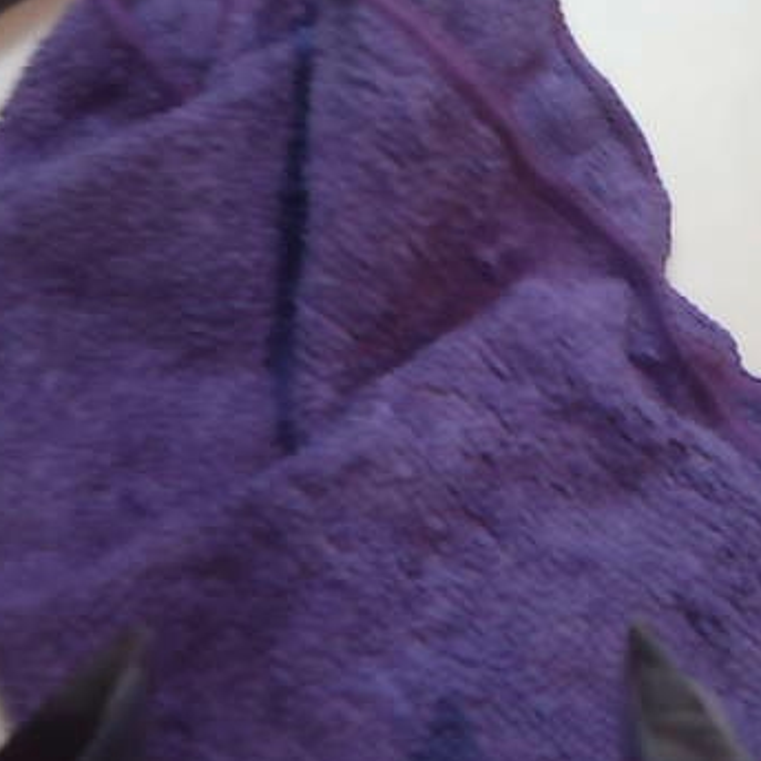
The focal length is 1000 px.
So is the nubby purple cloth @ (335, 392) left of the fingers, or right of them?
Confirmed: left.
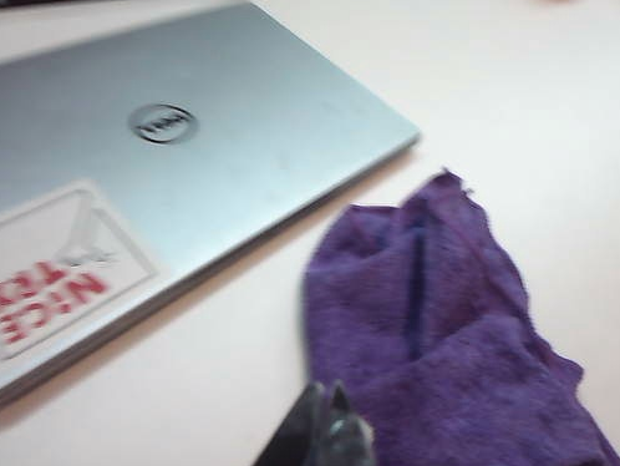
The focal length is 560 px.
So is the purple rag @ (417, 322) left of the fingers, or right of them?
Confirmed: right.
